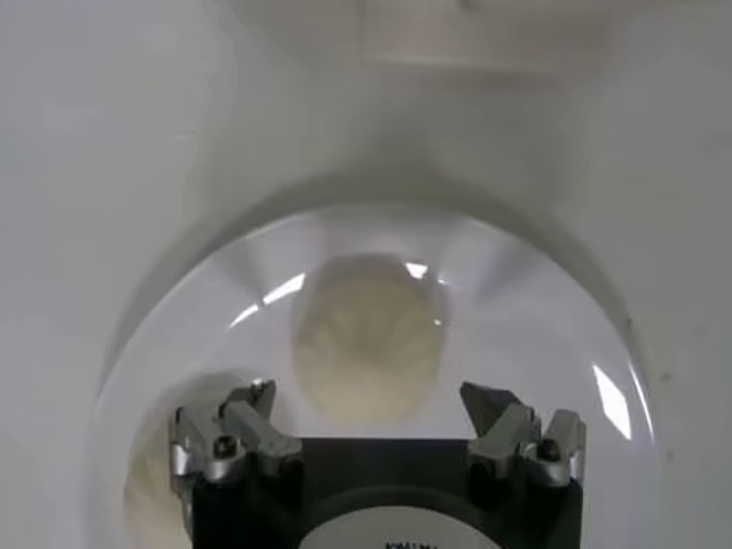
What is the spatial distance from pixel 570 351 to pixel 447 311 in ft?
0.24

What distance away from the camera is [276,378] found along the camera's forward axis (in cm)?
27.9

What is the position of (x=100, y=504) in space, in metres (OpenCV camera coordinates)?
(-0.145, 0.126, 0.261)

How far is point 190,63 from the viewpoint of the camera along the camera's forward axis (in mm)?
279

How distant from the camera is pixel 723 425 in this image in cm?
30.3

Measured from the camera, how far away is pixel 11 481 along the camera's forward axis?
0.903 ft

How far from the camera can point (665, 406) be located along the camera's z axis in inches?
11.83

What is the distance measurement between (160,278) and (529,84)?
0.24 meters

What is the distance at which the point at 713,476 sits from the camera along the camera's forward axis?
11.93 inches

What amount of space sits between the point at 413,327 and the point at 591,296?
9.8 centimetres

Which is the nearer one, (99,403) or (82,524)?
(99,403)

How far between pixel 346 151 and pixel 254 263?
0.08 metres

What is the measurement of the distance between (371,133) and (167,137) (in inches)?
4.62

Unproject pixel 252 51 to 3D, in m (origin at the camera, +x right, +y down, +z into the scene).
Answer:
(-0.065, -0.128, 0.281)

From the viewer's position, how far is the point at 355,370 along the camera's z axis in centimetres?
28.2

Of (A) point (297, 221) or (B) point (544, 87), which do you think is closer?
(A) point (297, 221)

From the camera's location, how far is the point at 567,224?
0.966 feet

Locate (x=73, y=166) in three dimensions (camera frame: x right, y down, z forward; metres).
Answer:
(-0.167, -0.062, 0.276)

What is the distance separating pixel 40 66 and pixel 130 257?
0.12 m

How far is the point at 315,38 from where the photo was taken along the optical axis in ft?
0.93

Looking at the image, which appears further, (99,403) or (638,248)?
(638,248)
